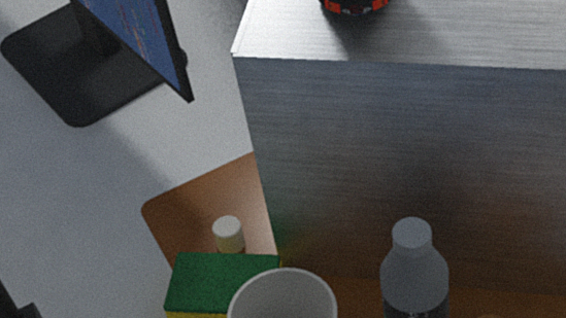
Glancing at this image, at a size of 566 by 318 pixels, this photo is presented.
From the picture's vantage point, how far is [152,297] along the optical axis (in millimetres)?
927

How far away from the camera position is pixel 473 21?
71.0 centimetres

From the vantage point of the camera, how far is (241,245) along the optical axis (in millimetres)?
945

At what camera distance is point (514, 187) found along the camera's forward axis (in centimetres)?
76.5

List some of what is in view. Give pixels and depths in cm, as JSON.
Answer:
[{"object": "bottle", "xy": [415, 301], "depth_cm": 74.0}]

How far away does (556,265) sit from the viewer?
0.83m

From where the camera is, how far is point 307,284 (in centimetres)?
79.0

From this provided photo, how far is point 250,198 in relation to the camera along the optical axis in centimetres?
99.6

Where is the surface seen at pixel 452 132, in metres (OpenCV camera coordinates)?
(0.132, -0.021, 0.732)

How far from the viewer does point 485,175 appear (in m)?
0.76

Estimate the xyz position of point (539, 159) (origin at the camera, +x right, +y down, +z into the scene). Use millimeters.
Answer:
(202, 0, 734)
